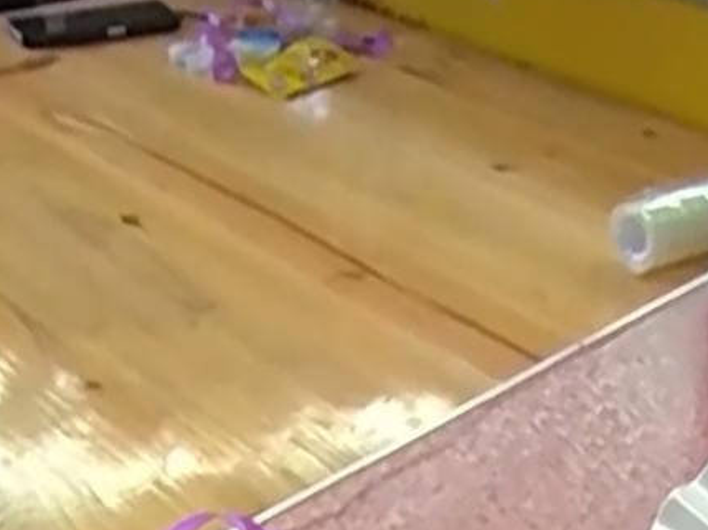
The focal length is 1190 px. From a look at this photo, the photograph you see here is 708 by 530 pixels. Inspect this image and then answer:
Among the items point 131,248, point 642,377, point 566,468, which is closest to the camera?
point 566,468

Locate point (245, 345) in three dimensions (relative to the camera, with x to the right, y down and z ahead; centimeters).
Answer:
(-6.4, 4.8, 70.9)

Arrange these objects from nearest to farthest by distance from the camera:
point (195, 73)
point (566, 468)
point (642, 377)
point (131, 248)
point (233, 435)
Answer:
1. point (566, 468)
2. point (642, 377)
3. point (233, 435)
4. point (131, 248)
5. point (195, 73)

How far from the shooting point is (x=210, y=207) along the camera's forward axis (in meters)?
0.840

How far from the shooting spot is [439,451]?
1.887ft

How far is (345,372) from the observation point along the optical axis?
717 mm

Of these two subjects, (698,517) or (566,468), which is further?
(566,468)

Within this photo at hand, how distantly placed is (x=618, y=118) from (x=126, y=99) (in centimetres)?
41.8

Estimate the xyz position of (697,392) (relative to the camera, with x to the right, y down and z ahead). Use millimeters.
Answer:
(182, 68, 618)

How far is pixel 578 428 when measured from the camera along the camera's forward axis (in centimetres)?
59.2

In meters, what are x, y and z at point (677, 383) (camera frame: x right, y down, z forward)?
(0.173, 0.064, 0.625)

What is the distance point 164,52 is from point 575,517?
0.699 meters

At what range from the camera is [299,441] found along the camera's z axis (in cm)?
71.8

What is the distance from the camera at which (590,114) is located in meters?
0.987

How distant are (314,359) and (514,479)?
184mm

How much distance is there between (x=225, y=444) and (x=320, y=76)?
42.5 centimetres

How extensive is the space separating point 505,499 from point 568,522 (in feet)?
0.100

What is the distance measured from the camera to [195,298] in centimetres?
74.3

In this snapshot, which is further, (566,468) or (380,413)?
(380,413)

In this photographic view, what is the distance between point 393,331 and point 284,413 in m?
0.082

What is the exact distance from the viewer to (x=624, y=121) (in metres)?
0.987

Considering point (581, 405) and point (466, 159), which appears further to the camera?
point (466, 159)

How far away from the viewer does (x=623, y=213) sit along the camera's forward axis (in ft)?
2.538
